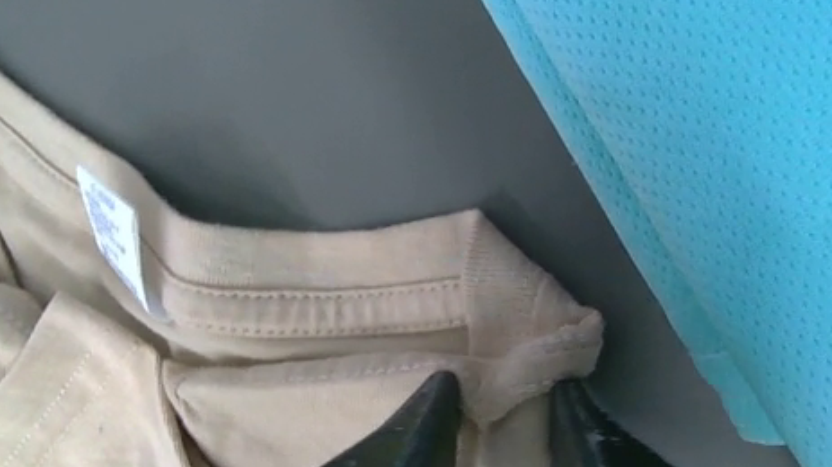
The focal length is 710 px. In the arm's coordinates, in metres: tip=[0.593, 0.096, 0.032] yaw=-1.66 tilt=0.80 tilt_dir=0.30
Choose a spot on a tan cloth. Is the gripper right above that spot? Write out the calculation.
Tan cloth: at (279, 345)
Going straight down, the gripper lands at: (503, 385)
Offset right in the image ≈ -0.055 m
Offset up in the image ≈ 0.004 m
Image right, in the arm's axes = (cos(yaw), sin(yaw)) = (cos(-1.66), sin(-1.66)) = (-0.089, -0.996)
Image up, in the arm's axes = (-sin(yaw), cos(yaw)) = (0.996, -0.089)
Move = offset right × image right + offset up × image up = -0.055 × (-0.089, -0.996) + 0.004 × (0.996, -0.089) = (0.009, 0.054) m
Target = tip + move = (0.593, 0.096) + (0.009, 0.054) = (0.602, 0.150) m
Length of the move = √(0.009² + 0.054²) = 0.055 m
Lined up (within 0.02 m)? 0.055 ≥ 0.02, so no
